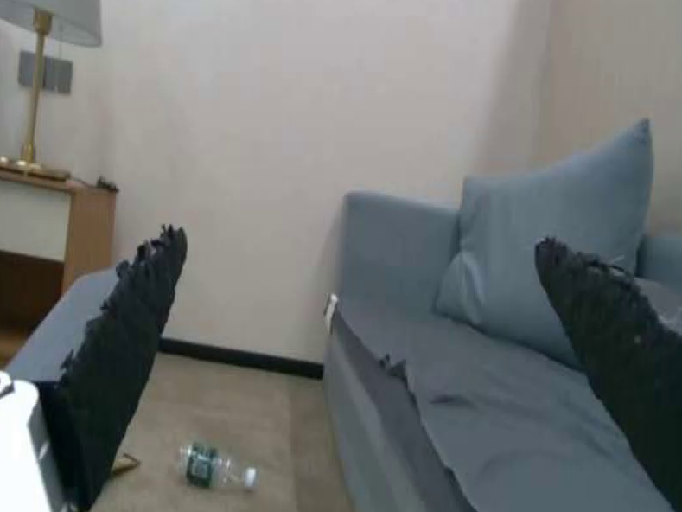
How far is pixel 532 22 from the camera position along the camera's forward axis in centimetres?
175.6

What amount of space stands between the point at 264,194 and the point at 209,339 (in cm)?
47.3

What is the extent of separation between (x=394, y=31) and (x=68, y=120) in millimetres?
1264

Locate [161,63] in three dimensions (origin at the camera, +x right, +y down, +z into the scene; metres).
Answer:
(-0.676, -0.543, 1.545)

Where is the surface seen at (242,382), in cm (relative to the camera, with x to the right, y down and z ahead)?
(-35.2, 34.0, 150.0)

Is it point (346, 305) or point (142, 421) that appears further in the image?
point (346, 305)

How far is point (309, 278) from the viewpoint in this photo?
166.8 centimetres

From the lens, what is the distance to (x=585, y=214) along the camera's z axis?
1.103 meters

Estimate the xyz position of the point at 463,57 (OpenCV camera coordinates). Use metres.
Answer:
(0.497, -0.605, 1.718)

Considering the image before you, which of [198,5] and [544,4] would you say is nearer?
[198,5]

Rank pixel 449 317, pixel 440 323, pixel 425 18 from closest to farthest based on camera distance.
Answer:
pixel 440 323
pixel 449 317
pixel 425 18

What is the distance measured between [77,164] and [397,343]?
1313mm

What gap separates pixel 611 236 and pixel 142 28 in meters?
1.598

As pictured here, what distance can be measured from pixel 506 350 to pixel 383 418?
0.476m

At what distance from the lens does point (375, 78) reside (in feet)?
5.476

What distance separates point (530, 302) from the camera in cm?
116.6

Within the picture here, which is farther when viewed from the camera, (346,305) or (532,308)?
(346,305)

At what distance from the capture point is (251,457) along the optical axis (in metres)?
1.092

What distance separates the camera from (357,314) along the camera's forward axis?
1224mm

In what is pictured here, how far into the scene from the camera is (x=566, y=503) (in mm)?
447

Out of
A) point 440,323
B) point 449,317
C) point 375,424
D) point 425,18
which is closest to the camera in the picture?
point 375,424

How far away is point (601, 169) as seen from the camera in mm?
1095

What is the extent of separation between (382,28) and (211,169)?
2.590 feet
